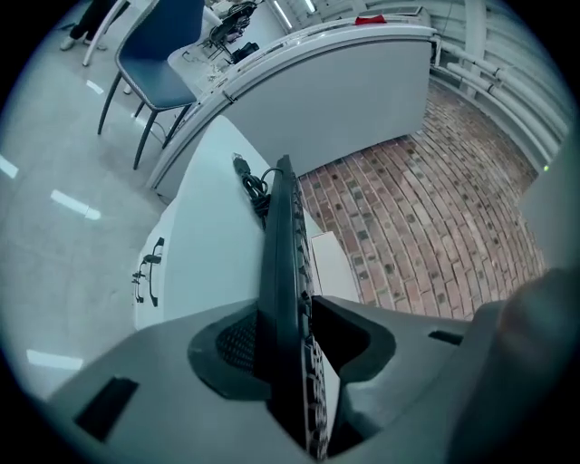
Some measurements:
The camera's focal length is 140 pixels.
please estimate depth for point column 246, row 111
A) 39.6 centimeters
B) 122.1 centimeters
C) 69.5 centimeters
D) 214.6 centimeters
A
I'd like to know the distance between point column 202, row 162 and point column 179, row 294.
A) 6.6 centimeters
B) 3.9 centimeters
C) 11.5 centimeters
C
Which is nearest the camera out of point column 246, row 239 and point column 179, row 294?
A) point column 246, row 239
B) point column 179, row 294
B
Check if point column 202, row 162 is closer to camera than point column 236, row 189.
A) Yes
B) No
A
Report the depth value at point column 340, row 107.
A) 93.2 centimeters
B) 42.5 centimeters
B
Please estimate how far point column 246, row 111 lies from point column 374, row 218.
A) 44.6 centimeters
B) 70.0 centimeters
B
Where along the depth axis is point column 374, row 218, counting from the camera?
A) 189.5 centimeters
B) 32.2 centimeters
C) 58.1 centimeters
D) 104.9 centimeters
C
